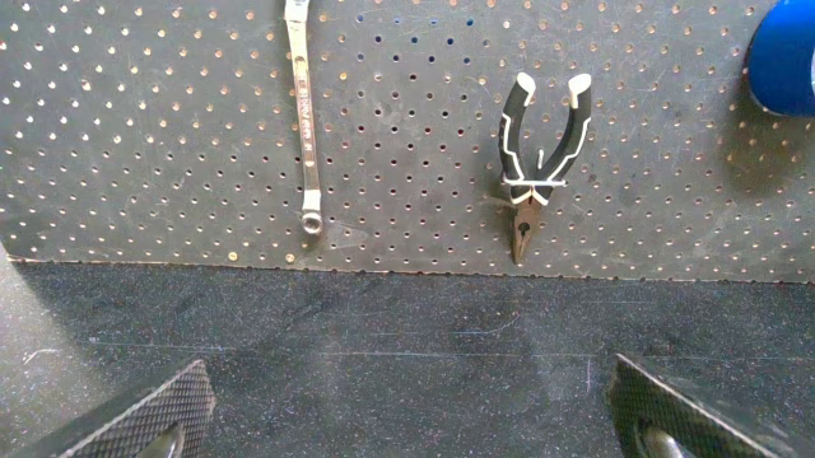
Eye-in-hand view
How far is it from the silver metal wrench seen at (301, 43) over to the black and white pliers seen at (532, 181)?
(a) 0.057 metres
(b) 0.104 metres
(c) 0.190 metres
(c)
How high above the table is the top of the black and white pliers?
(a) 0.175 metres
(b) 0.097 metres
(a)
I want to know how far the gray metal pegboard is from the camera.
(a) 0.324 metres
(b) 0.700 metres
(a)
